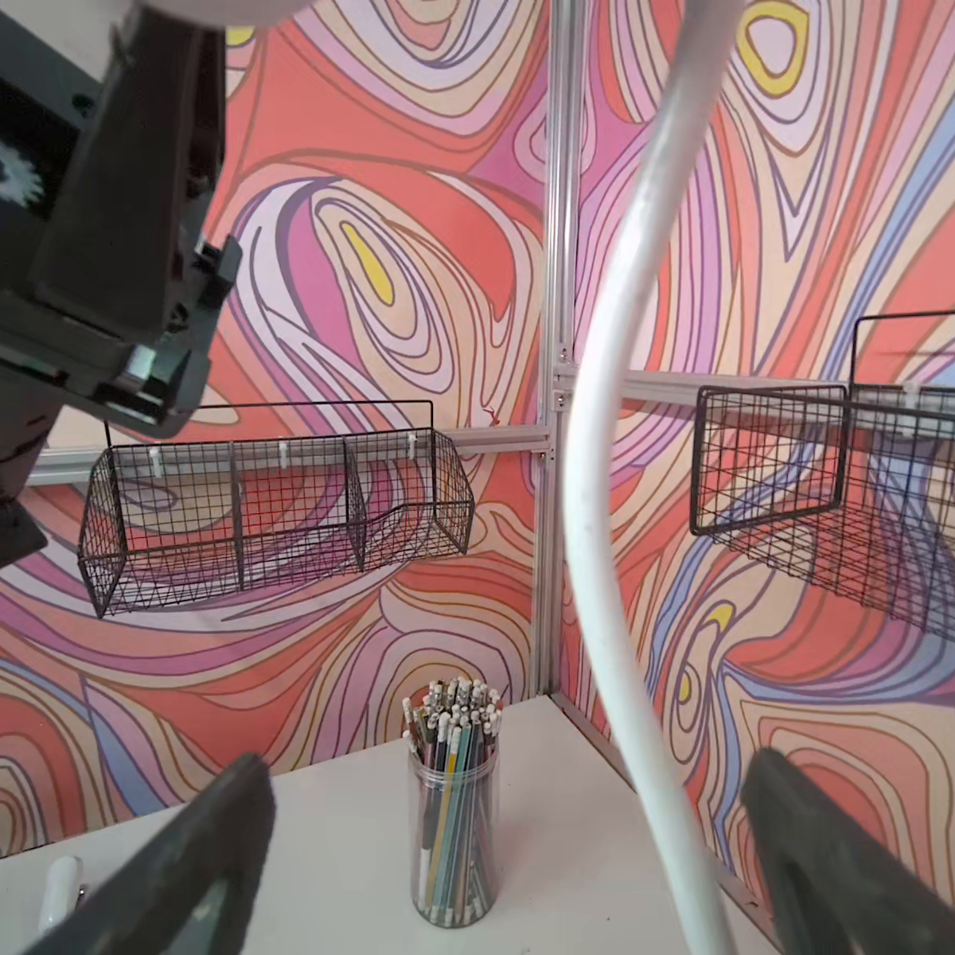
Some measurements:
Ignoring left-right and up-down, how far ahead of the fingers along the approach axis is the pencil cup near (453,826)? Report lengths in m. ~0.226 m
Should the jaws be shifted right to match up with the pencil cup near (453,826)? No
